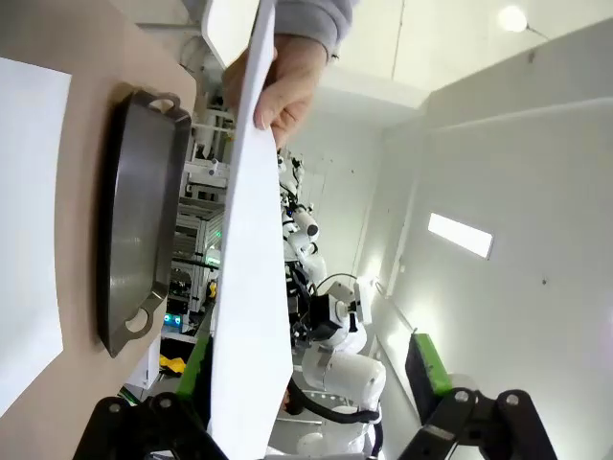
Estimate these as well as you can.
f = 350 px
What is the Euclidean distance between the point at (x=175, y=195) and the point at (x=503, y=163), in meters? 2.49 metres.
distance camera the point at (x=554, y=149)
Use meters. 1.77 metres.
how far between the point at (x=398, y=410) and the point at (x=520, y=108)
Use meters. 3.10 metres.
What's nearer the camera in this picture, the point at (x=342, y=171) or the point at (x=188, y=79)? The point at (x=188, y=79).
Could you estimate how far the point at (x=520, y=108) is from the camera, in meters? 2.15 metres.
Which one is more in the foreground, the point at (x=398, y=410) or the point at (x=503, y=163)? The point at (x=503, y=163).
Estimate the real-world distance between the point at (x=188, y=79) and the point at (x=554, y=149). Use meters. 2.18 metres.
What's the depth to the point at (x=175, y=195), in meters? 0.66 metres.
